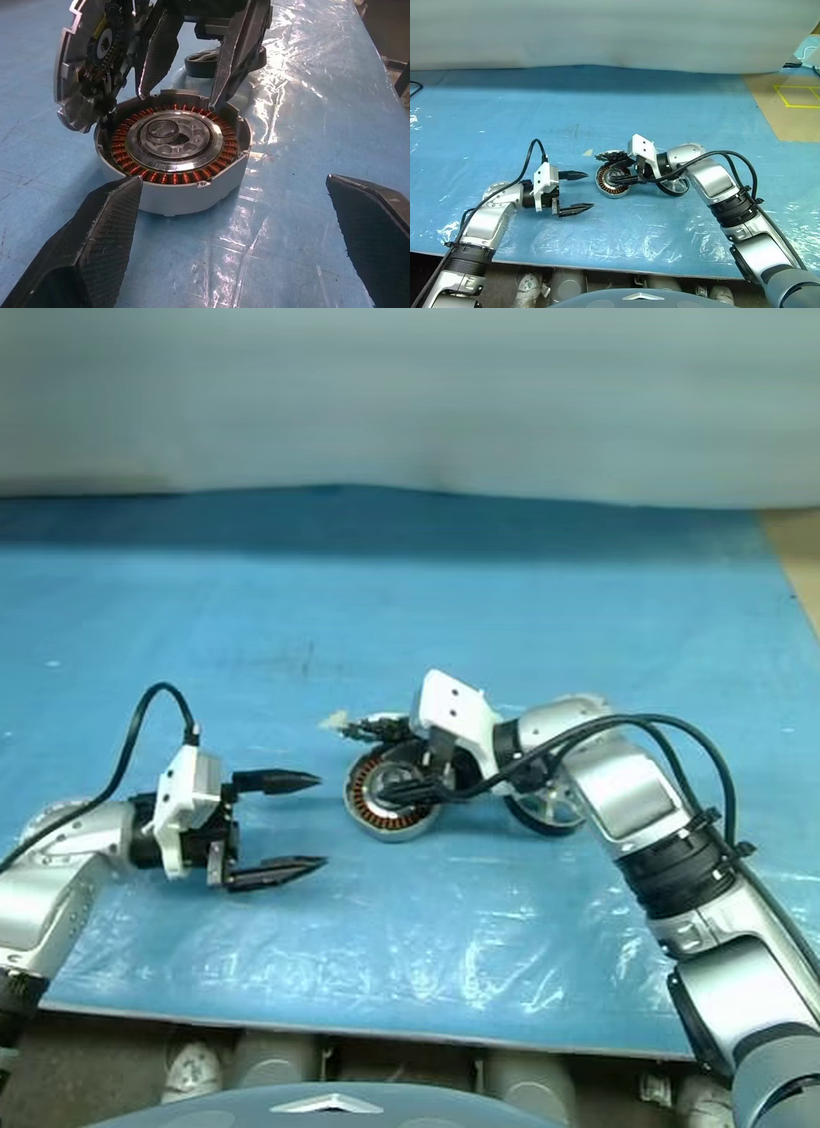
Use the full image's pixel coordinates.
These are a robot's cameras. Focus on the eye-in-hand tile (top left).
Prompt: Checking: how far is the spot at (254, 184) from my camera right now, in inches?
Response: 6.9 inches.

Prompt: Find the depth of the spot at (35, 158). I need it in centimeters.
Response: 18.8 centimeters.

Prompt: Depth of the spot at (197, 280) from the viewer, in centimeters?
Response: 12.9 centimeters.

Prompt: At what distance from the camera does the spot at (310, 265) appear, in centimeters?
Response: 13.6 centimeters.

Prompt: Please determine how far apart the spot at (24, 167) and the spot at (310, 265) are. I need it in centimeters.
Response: 18.7 centimeters.

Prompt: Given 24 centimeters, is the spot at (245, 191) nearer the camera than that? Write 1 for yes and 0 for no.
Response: 1

